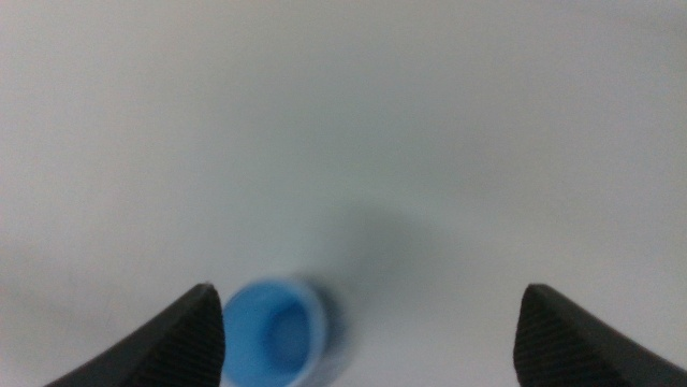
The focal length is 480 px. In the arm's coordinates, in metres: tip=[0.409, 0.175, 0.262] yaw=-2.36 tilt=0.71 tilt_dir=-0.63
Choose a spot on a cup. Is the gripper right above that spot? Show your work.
Cup: at (272, 330)
Spot straight below the gripper: (399, 356)
Gap right in the picture: about -0.089 m
Gap up in the picture: about 0.017 m
Picture right, in the arm's axes = (cos(yaw), sin(yaw)) = (cos(-2.36), sin(-2.36)) = (-0.710, -0.704)
Picture up, in the arm's axes = (-sin(yaw), cos(yaw)) = (0.704, -0.710)
Move = gap right * picture right + gap up * picture up = -0.089 * (-0.710, -0.704) + 0.017 * (0.704, -0.710) = (0.075, 0.051) m
Target = tip + move = (0.409, 0.175) + (0.075, 0.051) = (0.484, 0.226) m
Length of the move = sqrt(0.075^2 + 0.051^2) = 0.091 m
Lined up (within 0.02 m)? 0.091 >= 0.02, so no
